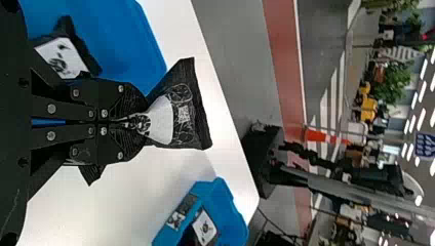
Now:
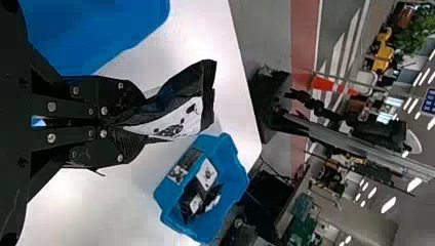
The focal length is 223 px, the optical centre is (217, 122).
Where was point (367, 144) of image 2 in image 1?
[368, 190]
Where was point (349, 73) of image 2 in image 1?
[339, 124]
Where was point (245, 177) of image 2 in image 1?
[244, 227]
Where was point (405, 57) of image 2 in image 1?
[389, 107]
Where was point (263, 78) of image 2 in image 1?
[256, 133]
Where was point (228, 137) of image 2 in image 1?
[222, 182]
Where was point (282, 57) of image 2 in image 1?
[273, 113]
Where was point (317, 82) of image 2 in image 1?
[310, 134]
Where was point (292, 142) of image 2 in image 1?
[296, 198]
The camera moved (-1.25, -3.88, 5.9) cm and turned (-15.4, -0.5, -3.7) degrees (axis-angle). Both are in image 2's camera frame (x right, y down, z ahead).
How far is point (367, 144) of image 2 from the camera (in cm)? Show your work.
Match in image 1: (368, 190)
Lens distortion: small
Without the rotation = (368, 190) rotated by (15.4, 0.5, 3.7) degrees = (361, 137)
Shift in y = 137 - 144 = -7 px, too small to triangulate
Depth by eye ~ 172.1 cm
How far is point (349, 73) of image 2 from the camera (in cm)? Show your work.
Match in image 1: (339, 124)
Lens distortion: small
Without the rotation = (339, 124) rotated by (15.4, 0.5, 3.7) degrees = (347, 71)
Shift in x = 347 - 349 = -2 px, too small to triangulate
Depth by eye ~ 663.2 cm
